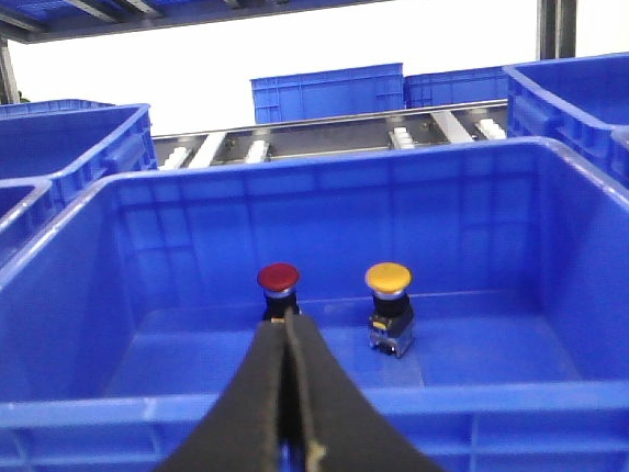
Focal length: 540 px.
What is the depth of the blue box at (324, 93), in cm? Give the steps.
Physical span ~ 42.1 cm
Edges: (255, 102), (401, 85)
Apparent span = sqrt((401 - 255)**2 + (102 - 85)**2) = 147 px
Distance from the camera = focal length * physical span / apparent span = 540 * 42.1 / 147 = 154.7 cm
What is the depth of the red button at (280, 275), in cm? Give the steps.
Physical span ~ 3.6 cm
Edges: (261, 286), (295, 268)
Apparent span = sqrt((295 - 261)**2 + (286 - 268)**2) = 38 px
Distance from the camera = focal length * physical span / apparent span = 540 * 3.6 / 38 = 51.2 cm
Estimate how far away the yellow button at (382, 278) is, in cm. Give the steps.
Physical span ~ 3.9 cm
Edges: (366, 278), (412, 278)
Apparent span = 412 - 366 = 46 px
Distance from the camera = focal length * physical span / apparent span = 540 * 3.9 / 46 = 45.8 cm
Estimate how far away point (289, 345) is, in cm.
9.9
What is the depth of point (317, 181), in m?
0.516
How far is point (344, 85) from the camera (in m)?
1.555
